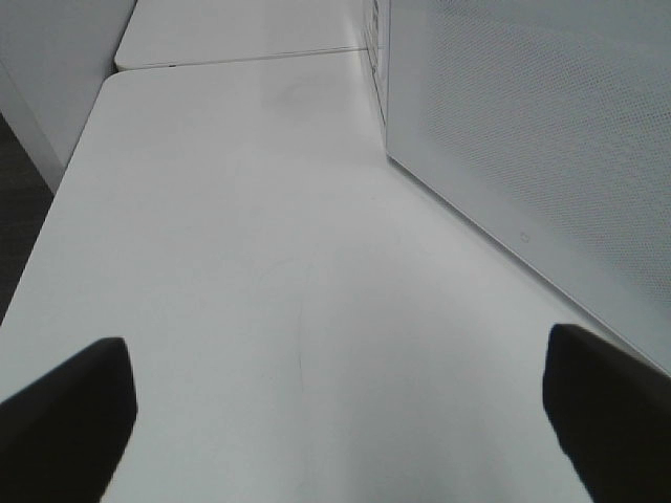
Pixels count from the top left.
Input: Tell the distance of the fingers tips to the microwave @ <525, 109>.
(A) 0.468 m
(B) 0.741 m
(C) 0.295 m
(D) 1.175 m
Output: C
